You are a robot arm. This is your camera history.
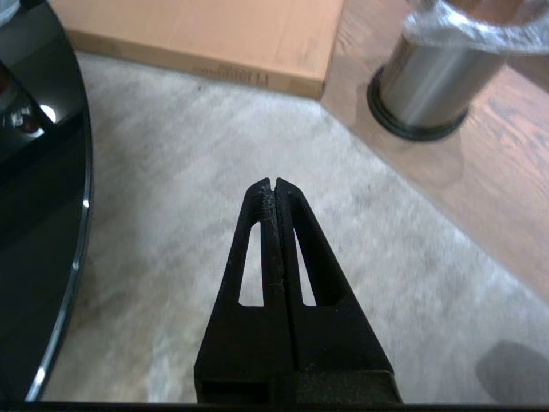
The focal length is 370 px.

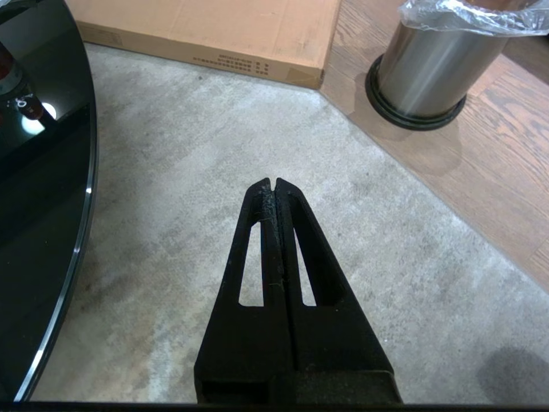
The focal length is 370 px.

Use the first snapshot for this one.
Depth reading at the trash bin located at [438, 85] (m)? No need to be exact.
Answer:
About 0.73 metres from the camera.
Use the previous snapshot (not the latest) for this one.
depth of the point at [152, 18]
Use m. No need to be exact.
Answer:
0.87 metres.
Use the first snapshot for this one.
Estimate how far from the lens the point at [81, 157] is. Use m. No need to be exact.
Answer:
It's about 0.31 metres away.
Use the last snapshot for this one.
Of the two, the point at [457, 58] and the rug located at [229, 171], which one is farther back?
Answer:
The rug located at [229, 171] sits farther back.
